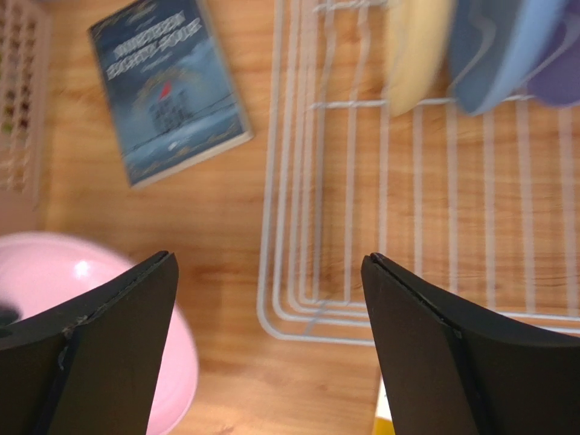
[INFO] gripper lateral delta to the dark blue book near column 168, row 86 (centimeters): left: 11.0
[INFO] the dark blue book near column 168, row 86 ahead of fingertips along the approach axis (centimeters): 30.1
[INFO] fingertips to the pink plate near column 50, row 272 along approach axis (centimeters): 7.5
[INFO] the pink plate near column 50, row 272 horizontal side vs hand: left
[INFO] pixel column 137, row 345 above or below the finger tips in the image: below
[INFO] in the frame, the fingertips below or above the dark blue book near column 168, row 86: below
